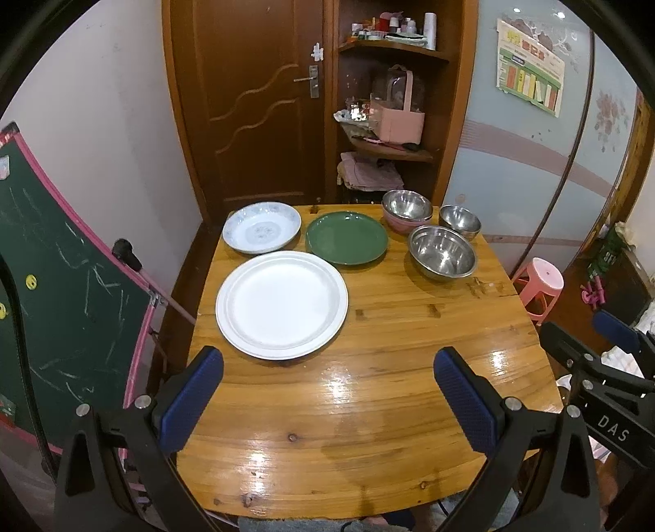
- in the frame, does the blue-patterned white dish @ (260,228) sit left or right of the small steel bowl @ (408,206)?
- left
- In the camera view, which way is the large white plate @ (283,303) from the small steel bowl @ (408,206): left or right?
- left
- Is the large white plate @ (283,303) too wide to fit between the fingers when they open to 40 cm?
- nope
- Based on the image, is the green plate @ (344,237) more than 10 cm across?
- yep
